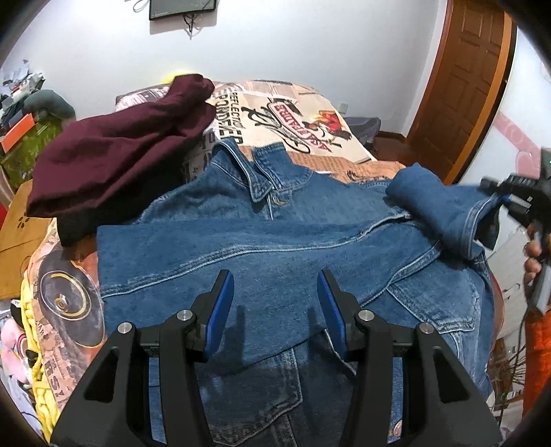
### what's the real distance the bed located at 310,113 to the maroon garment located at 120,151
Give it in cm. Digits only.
57.5

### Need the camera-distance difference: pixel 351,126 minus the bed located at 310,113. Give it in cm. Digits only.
74.4

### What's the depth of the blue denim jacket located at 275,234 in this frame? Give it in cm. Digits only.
24.8

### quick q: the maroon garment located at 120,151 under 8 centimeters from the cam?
no

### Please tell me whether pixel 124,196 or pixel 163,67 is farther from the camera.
pixel 163,67

